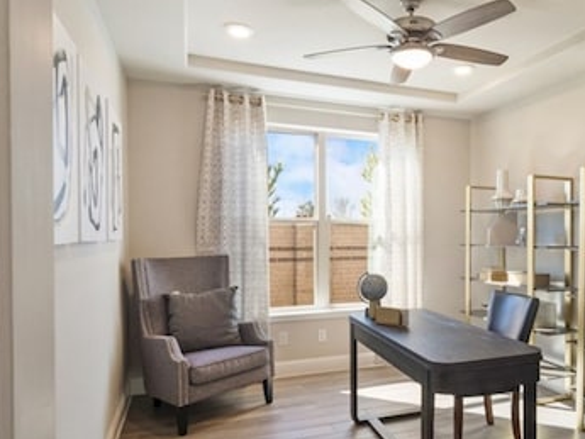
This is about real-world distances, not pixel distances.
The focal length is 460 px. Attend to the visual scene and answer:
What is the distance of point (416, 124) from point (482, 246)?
1.37 meters

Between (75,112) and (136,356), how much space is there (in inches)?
91.3

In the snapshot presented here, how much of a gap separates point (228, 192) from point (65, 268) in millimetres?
2115

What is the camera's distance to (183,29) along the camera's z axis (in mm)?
2935

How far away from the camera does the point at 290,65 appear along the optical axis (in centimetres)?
364

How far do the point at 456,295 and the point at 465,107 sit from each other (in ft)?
6.34

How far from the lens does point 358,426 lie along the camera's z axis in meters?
3.05

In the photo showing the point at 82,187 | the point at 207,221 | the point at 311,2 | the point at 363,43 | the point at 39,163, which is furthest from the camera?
the point at 207,221

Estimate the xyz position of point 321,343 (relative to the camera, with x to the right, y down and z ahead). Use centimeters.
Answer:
(31, 118, 432)

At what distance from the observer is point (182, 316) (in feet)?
11.6

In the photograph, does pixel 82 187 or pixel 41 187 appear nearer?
pixel 41 187

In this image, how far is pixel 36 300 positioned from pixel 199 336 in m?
2.79

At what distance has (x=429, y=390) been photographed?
1.99 meters

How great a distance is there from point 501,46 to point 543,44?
287 millimetres

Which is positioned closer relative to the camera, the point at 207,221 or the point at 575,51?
the point at 575,51

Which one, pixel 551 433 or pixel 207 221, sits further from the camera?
pixel 207 221

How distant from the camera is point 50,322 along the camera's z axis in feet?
3.05

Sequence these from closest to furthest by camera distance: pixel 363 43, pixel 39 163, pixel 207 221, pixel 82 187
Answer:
pixel 39 163 < pixel 82 187 < pixel 363 43 < pixel 207 221

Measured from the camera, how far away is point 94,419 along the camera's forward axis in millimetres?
2508

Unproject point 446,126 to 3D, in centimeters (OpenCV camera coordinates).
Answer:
(164, -98, 461)

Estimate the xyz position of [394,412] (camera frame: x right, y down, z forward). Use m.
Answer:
(0.76, 1.41, 3.21)

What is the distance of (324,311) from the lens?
4.36 metres

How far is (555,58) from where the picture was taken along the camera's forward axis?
2975 millimetres
